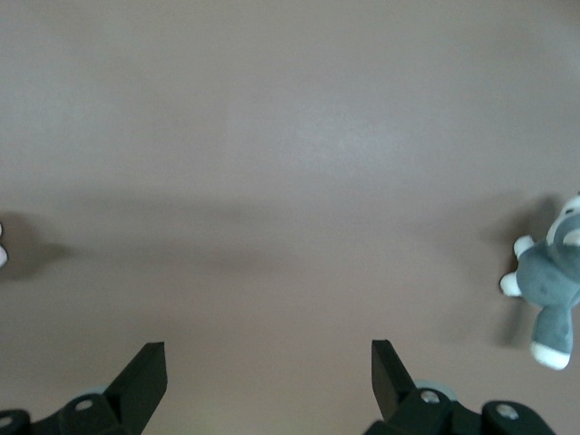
<question>What depth does the camera see the surface at (410,209) at? No need to be exact.</question>
<answer>62 cm</answer>
<question>What distance is the surface at (324,100) from the camera at? No need to be exact.</question>
<answer>58 cm</answer>
<question>Could you estimate how far the surface at (77,95) is from the camera? No need to be exact.</question>
<answer>57 cm</answer>
<question>Check whether the distance from the camera to the surface at (105,123) exceeds 39 cm.</question>
<answer>yes</answer>
<question>How far from the camera would you say the surface at (343,227) is? No need to be exact.</question>
<answer>62 cm</answer>
<question>Could you estimate how far the surface at (474,205) is from the camera? No need to be exact.</question>
<answer>62 cm</answer>
<question>Length of the straight line joining the surface at (105,123) and the surface at (324,100)? No need to be exact.</question>
<answer>37 cm</answer>
